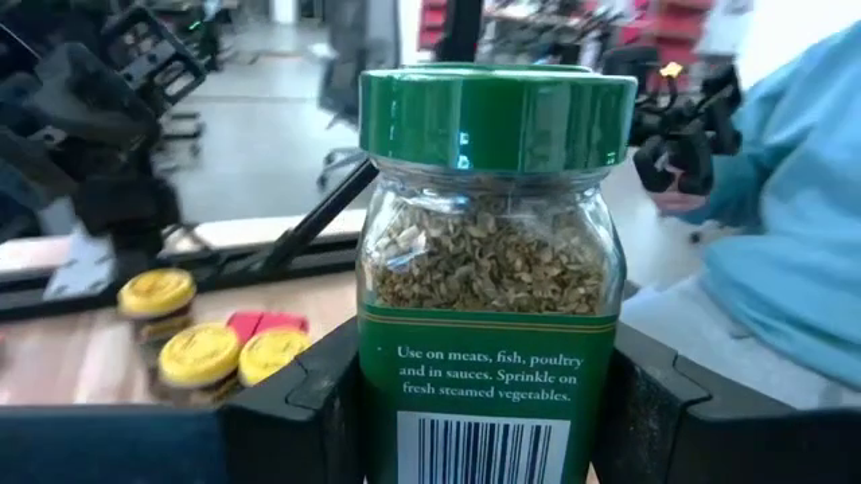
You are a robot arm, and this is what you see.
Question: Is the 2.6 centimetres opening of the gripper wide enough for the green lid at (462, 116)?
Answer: Yes

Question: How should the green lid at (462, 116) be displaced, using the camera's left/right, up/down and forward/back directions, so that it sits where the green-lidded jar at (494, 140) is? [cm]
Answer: Right by 0.4 centimetres, down by 0.3 centimetres, back by 0.0 centimetres

